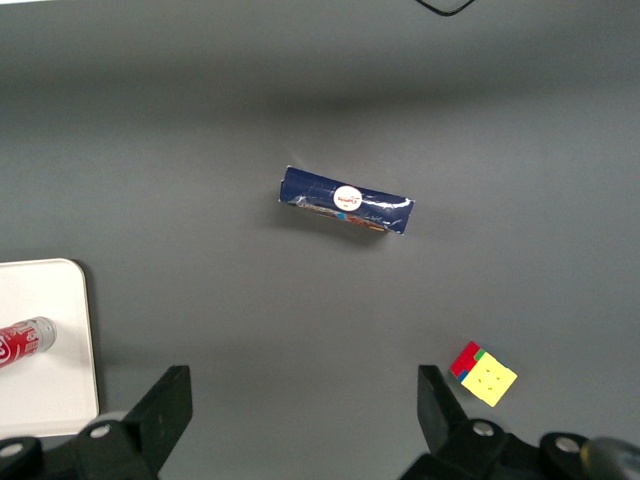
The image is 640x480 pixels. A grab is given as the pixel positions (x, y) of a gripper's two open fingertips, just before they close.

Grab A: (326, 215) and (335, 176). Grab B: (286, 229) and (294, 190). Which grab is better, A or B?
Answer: A

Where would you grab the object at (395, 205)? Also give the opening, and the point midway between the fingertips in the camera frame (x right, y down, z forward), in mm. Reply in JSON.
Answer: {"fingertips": [[339, 221], [351, 178]], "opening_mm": 55, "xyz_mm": [25, -49, 477]}

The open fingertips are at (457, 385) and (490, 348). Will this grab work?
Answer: Yes

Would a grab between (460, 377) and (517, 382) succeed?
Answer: No

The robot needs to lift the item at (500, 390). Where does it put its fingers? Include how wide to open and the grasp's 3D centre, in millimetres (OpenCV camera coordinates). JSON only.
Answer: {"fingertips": [[459, 390], [493, 347]], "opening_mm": 80, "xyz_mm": [220, 187, 556]}

